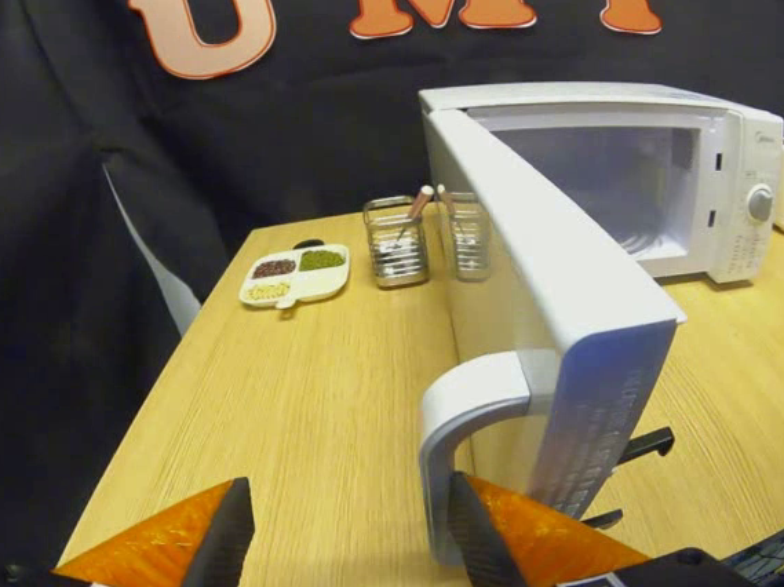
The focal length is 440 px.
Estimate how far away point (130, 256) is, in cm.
102.9
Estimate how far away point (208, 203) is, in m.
1.061
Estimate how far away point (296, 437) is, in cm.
37.8
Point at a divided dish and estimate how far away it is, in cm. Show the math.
Location: (298, 277)
Endpoints: (239, 290), (349, 261)
Size in pixels = √((349 - 239)² + (290 - 261)²) = 114 px
Real size ≈ 17.3 cm
Depth = focal length · real size / size in pixels = 440 · 17.3 / 114 = 66.8 cm
